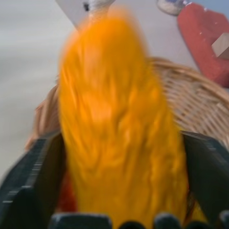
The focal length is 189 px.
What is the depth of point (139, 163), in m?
0.072
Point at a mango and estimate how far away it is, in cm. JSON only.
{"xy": [118, 123], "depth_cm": 7.4}
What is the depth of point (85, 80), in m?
0.079
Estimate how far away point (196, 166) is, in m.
0.079
